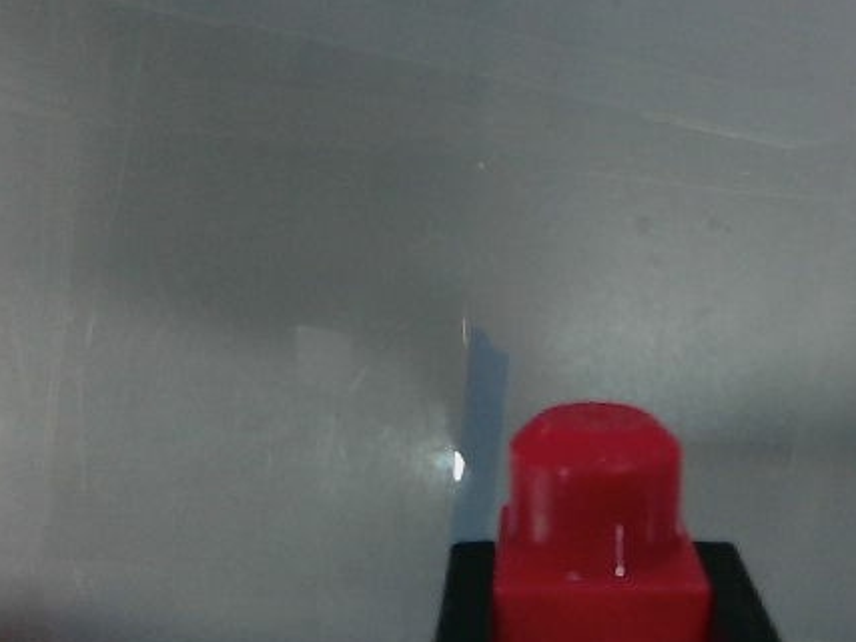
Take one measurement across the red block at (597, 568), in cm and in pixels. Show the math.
Actual size ≈ 3.1 cm
Endpoints: (496, 567), (702, 571)
Size in the image = √((702 - 496)² + (571 - 567)²) = 206 px
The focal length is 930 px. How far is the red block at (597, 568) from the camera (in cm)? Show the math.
Depth = focal length × actual size / size in the image = 930 × 3.1 / 206 = 14.0 cm
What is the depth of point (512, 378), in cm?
22.6
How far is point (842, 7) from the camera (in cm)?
22.7
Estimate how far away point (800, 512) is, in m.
0.240
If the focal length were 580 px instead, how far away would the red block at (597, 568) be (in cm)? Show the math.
Depth = focal length × actual size / size in the image = 580 × 3.1 / 206 = 8.7 cm
